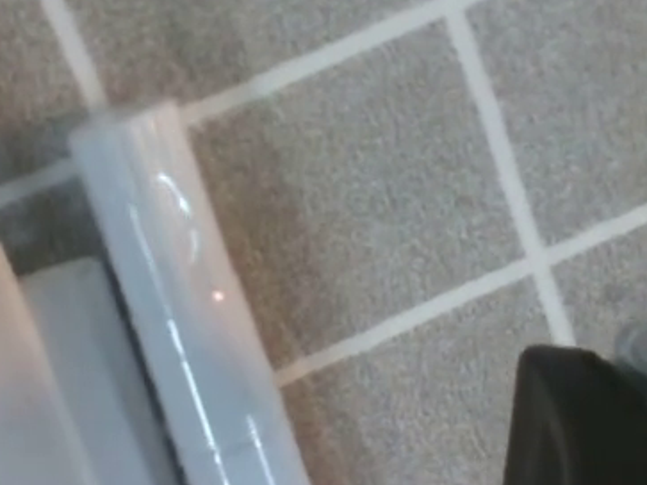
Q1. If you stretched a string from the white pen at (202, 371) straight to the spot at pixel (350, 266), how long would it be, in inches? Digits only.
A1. 1.0

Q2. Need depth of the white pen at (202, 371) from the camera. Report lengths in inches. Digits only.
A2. 5.5

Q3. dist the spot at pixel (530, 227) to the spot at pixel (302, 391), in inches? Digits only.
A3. 1.5

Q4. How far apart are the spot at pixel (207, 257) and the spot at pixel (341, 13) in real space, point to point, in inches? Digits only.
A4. 1.4

